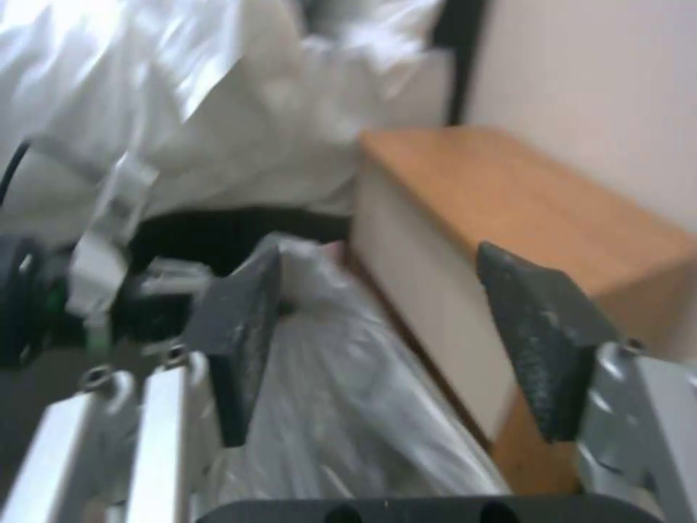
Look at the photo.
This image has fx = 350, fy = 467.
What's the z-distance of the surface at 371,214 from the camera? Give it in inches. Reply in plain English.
The distance between the lens and the surface at 371,214 is 24.1 in.
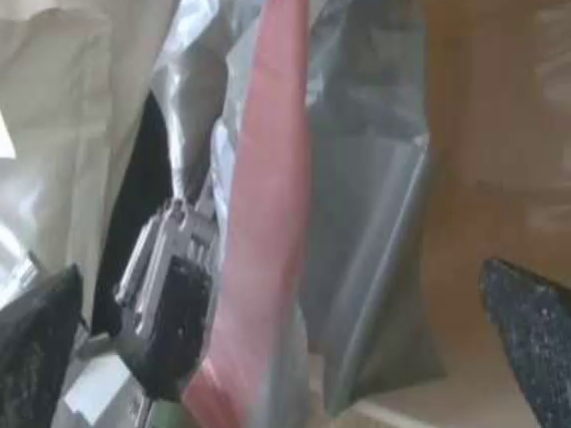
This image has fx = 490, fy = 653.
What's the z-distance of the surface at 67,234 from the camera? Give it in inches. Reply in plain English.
The distance between the lens and the surface at 67,234 is 14.8 in.
